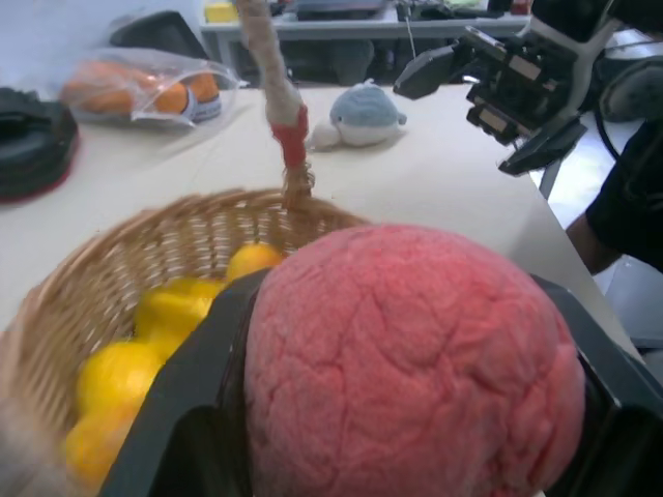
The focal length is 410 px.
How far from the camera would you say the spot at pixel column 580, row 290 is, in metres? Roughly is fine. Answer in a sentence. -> From the viewpoint of this photo, the spot at pixel column 580, row 290 is 0.33 m away.
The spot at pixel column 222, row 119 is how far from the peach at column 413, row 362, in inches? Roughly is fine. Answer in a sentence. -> The distance from the peach at column 413, row 362 to the spot at pixel column 222, row 119 is 25 in.
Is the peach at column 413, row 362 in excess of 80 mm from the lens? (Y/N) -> N.
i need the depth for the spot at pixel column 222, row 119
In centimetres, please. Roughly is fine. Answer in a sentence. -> The spot at pixel column 222, row 119 lies at roughly 64 cm from the camera.
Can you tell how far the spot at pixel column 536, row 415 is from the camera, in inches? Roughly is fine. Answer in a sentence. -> From the lens, the spot at pixel column 536, row 415 is about 2 in away.
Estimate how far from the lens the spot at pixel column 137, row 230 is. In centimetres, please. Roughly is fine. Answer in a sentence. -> From the viewpoint of this photo, the spot at pixel column 137, row 230 is 25 cm away.
